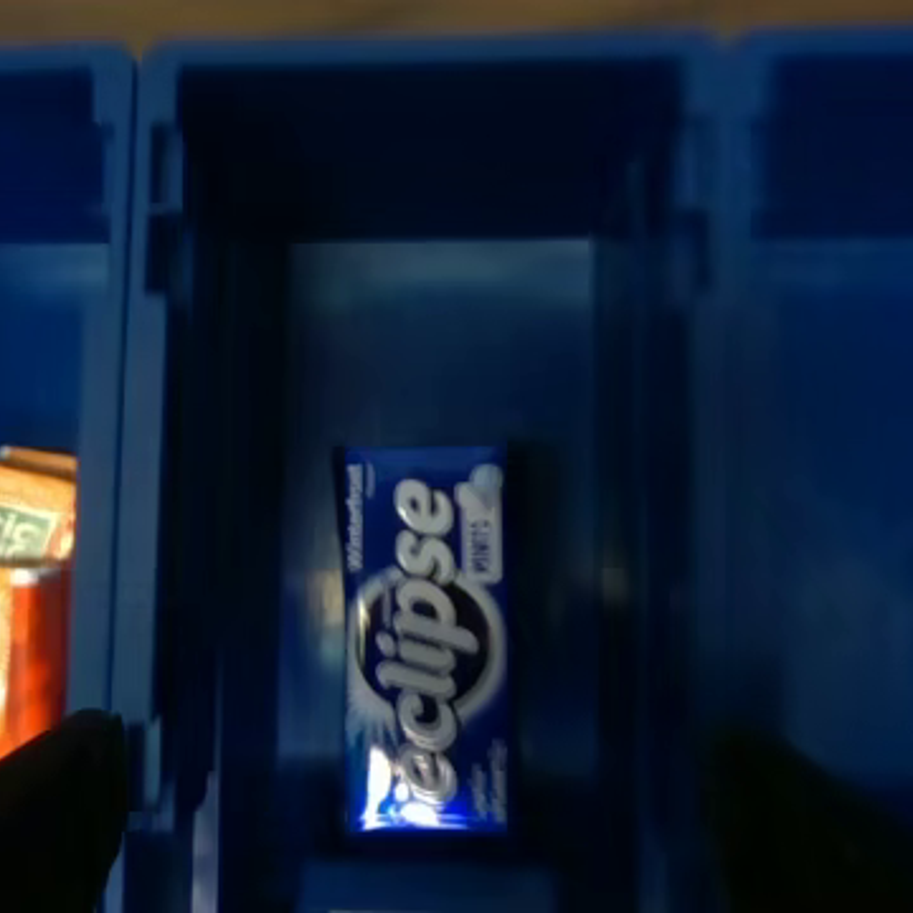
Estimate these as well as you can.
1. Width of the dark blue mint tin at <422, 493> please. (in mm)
It's about 31 mm across.
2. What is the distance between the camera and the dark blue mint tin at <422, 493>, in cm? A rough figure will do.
It's 17 cm away.
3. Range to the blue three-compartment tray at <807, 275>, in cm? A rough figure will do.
Roughly 21 cm.
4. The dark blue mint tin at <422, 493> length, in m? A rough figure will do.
About 0.07 m, I think.
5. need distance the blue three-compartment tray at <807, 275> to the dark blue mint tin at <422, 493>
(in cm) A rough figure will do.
Straight line: 12 cm.
